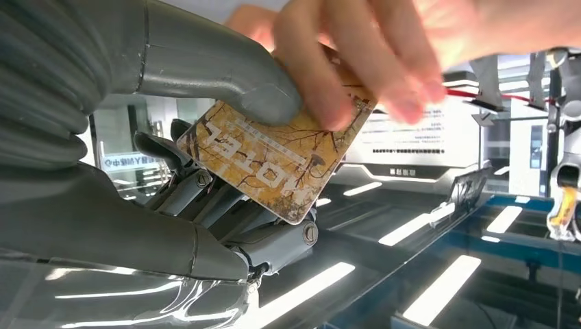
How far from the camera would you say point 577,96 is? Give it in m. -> about 1.194 m
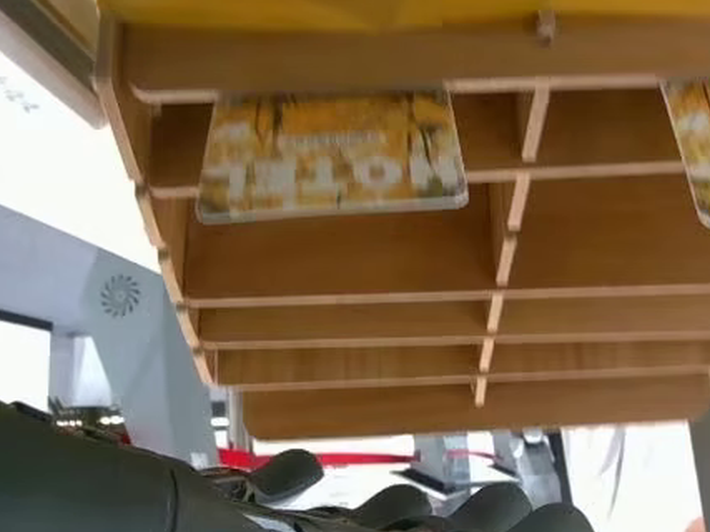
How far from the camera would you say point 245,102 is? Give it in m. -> about 0.171 m
